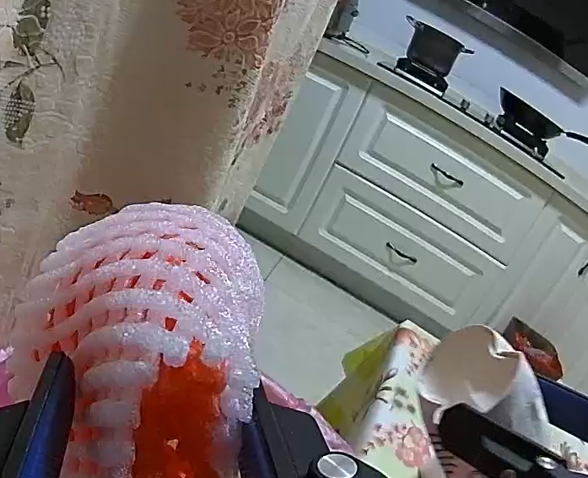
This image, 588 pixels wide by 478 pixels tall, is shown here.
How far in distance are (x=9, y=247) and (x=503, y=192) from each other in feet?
5.684

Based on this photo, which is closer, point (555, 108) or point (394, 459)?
point (394, 459)

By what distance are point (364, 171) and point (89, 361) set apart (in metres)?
1.767

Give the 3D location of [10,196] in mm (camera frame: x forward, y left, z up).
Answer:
(229, 139, 22)

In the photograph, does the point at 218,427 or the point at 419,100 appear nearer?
the point at 218,427

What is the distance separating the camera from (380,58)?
1.947 m

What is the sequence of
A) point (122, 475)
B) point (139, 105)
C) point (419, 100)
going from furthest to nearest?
point (419, 100) > point (139, 105) > point (122, 475)

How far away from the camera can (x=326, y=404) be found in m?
0.730

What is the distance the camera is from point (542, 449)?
154 mm

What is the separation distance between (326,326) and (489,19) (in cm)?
143.3

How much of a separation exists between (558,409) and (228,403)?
0.193m

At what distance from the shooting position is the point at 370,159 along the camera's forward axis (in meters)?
1.806

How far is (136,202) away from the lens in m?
0.330

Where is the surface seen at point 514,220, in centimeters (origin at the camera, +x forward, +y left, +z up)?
(174.2, -79.5, 6.2)

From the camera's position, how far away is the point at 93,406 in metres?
0.097

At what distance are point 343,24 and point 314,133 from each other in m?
0.473

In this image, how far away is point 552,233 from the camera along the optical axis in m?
1.713

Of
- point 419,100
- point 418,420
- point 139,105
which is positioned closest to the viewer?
point 139,105

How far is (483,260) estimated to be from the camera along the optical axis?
1.815 metres

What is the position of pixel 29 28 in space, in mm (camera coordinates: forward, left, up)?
(182, 104, 89)

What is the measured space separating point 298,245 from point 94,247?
185.6 cm

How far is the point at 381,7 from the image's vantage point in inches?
82.62

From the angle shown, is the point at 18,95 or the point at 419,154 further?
the point at 419,154
